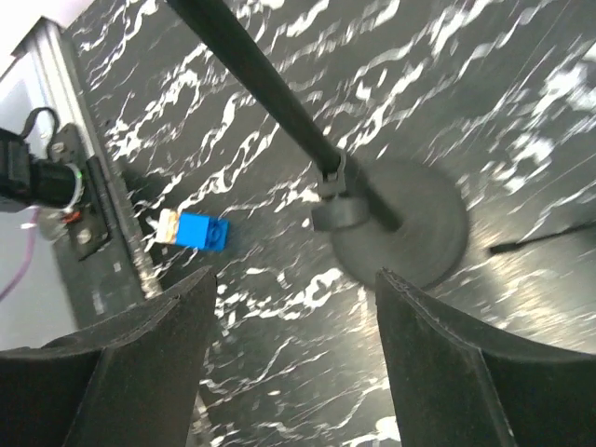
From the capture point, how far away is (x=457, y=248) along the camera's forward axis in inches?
11.41

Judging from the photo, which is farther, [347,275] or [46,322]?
[46,322]

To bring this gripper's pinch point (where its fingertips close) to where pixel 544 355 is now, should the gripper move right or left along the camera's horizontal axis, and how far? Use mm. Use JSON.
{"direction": "right", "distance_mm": 43}

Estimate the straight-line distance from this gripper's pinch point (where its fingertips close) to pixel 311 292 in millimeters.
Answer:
197

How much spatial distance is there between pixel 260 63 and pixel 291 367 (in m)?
0.293

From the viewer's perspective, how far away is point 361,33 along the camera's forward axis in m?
0.346

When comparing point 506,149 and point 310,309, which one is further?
point 310,309

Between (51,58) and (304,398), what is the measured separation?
63.4cm

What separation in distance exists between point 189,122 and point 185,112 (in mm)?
15

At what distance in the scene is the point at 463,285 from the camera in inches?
11.27

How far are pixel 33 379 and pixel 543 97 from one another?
1.116 ft

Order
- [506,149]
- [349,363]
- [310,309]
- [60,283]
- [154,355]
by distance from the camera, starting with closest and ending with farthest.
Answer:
[154,355] < [506,149] < [349,363] < [310,309] < [60,283]

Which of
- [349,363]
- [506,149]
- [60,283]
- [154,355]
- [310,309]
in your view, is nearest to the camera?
[154,355]

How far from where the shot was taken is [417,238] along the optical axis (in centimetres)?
30.0

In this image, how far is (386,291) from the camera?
0.418ft

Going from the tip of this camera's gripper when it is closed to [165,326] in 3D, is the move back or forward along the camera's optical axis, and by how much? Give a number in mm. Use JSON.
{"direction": "back", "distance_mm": 58}

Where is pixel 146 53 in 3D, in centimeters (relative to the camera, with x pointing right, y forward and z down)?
(-20.0, 47.7, -22.9)

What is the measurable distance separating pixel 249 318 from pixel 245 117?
8.34 inches

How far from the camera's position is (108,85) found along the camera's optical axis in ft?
1.656

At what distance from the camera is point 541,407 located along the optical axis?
0.052 metres

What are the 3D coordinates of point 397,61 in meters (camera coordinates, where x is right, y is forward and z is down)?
(0.089, 0.328, -0.150)

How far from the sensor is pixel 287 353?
0.345 m

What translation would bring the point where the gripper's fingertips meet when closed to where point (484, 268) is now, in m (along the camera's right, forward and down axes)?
(0.146, 0.132, 0.012)

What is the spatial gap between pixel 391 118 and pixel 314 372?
239 millimetres

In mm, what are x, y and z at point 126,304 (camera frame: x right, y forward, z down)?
(-212, 448, 95)

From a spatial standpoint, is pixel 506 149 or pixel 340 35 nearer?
pixel 506 149

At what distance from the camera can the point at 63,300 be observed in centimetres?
49.8
